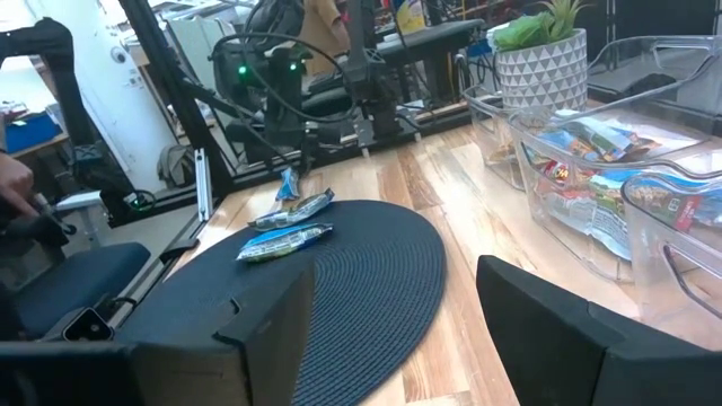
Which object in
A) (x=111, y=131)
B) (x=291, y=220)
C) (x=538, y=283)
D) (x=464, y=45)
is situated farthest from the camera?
(x=111, y=131)

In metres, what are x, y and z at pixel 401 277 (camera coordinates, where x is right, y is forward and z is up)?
(0.038, 0.359, -0.071)

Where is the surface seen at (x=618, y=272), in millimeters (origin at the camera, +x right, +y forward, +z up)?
(205, 290, -53)

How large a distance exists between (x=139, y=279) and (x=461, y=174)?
19.52 inches

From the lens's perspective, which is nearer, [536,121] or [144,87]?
[536,121]

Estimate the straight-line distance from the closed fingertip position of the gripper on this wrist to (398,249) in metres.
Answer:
0.30

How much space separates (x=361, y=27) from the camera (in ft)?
2.12

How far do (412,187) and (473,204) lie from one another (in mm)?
115

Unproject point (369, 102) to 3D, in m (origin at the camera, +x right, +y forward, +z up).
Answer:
(0.014, 0.705, 0.199)

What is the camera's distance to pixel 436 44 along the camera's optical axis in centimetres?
113.4

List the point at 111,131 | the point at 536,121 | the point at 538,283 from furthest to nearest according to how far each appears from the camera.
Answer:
the point at 111,131 → the point at 536,121 → the point at 538,283

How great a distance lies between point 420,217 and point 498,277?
0.36 meters

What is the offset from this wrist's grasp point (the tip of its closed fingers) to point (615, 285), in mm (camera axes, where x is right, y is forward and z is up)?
(184, 170, -43)

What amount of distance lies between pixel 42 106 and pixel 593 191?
4.51 metres

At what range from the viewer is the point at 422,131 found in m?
0.73

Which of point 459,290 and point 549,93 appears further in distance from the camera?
point 549,93

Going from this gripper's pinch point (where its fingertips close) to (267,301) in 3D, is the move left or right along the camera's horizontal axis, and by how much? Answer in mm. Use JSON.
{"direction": "left", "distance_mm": 29}

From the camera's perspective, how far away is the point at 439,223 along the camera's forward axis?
43.4 centimetres

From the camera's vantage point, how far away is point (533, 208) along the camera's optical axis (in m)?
0.39

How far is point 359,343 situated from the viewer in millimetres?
300

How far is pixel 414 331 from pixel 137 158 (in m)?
4.25

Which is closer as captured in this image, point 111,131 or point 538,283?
point 538,283

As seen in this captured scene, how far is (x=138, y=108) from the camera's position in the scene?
3.66 m

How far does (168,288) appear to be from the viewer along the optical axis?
475 mm

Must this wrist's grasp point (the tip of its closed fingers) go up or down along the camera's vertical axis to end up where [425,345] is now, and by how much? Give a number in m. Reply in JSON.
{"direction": "down", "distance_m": 0.090}

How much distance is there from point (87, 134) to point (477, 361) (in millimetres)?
826

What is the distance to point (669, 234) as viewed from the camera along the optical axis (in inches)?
10.58
